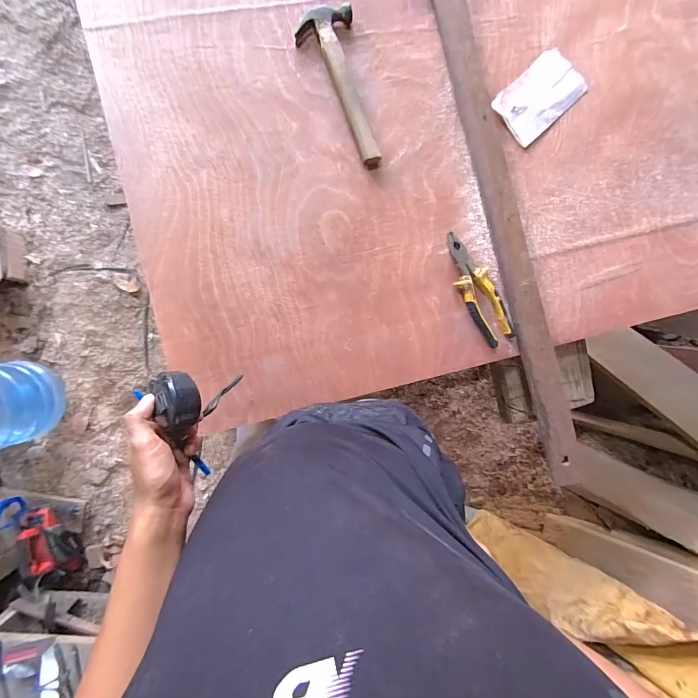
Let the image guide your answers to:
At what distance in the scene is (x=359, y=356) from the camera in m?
0.621

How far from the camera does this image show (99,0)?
0.587 m

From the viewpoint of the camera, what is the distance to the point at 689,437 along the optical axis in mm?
971

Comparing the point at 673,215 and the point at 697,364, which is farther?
the point at 697,364

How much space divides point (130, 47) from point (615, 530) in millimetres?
1589

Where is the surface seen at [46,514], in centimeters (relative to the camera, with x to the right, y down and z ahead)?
(-105.3, 57.7, 129.5)

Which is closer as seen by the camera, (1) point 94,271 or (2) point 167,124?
(2) point 167,124

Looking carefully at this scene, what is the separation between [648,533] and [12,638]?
183.7 centimetres

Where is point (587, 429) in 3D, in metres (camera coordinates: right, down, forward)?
(0.791, 0.266, 1.231)

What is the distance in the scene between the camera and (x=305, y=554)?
0.242 meters

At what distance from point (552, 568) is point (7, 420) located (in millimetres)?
1687

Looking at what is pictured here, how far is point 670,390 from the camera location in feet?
3.374

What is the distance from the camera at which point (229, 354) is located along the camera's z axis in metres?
0.605

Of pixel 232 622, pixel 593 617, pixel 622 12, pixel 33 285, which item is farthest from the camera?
pixel 33 285

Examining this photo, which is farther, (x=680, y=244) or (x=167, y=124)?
(x=680, y=244)

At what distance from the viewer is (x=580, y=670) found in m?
0.184

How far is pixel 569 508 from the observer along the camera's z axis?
1.197 meters

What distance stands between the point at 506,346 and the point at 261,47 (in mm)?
641

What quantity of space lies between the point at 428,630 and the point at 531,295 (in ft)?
1.851

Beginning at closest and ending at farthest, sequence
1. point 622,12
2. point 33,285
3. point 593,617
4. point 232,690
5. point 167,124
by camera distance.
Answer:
point 232,690, point 167,124, point 622,12, point 593,617, point 33,285

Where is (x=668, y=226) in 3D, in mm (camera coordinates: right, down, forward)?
(574, -219, 667)

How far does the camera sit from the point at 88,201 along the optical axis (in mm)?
1316

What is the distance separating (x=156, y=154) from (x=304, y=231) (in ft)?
0.863
